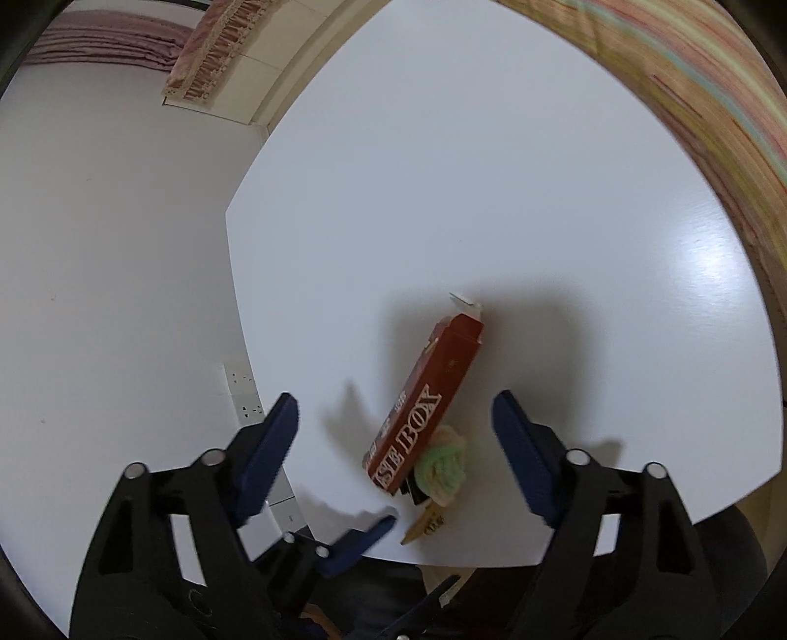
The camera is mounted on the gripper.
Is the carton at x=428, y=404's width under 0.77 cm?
no
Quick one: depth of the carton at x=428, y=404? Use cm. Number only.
11.0
